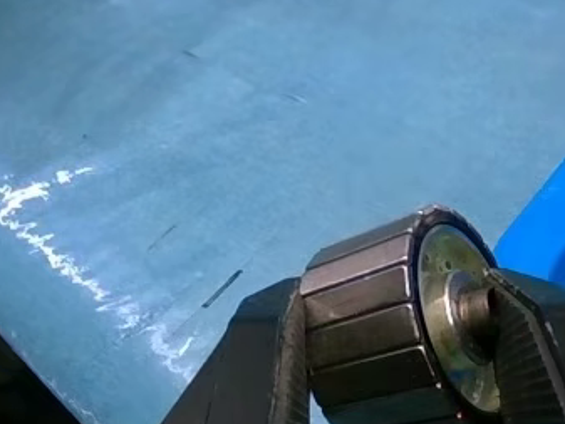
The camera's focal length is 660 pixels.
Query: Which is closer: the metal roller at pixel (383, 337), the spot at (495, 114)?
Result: The metal roller at pixel (383, 337).
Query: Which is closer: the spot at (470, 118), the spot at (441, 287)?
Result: The spot at (441, 287).
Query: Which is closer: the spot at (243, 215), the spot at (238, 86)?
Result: The spot at (243, 215).
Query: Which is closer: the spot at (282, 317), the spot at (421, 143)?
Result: The spot at (282, 317).
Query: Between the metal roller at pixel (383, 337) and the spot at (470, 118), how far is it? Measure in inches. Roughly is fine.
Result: 7 inches.
